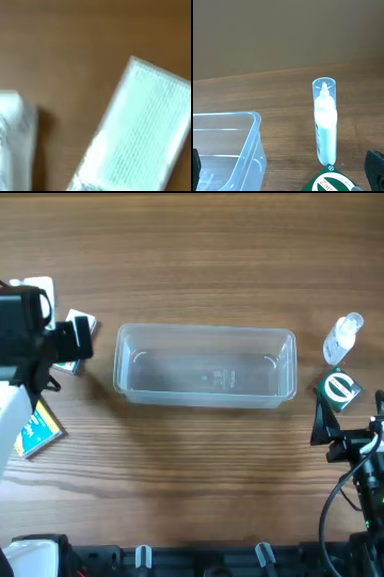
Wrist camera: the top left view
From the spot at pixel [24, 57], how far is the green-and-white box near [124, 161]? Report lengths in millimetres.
112 mm
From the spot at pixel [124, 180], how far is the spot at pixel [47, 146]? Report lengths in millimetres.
64 mm
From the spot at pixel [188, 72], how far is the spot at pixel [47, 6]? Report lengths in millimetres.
121 mm
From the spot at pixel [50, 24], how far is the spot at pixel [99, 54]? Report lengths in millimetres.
46 mm
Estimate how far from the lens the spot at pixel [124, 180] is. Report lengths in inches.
7.8 in
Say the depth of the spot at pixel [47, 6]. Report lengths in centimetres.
26.5 cm
